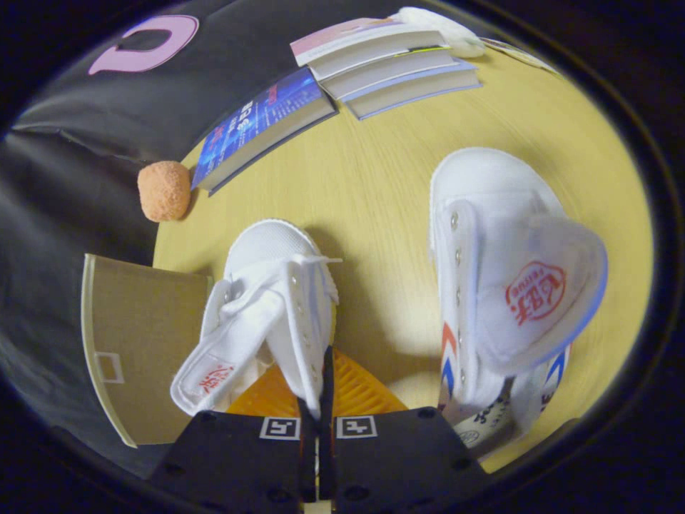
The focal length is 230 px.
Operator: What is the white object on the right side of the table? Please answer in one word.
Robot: Shoe
Operator: Checking: how far is the yellow wooden table at (382, 172) from my camera right now?
Robot: The yellow wooden table at (382, 172) sits about 0.189 meters away.
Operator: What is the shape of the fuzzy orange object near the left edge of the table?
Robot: It is roughly round, with a somewhat blocky outline.
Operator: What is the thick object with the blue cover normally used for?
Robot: Reading
Operator: Which is farther out, the orange foam ball at (164, 190) or the surface at (437, 358)?
Robot: That would be the orange foam ball at (164, 190).
